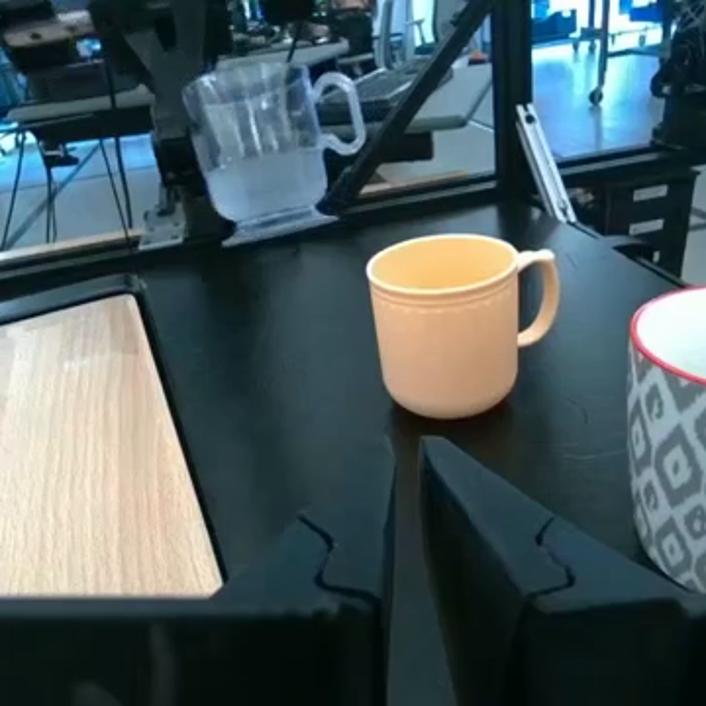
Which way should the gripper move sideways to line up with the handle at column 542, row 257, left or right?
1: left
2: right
2
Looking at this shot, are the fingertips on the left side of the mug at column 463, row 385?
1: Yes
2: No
1
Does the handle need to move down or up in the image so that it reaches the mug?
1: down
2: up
1
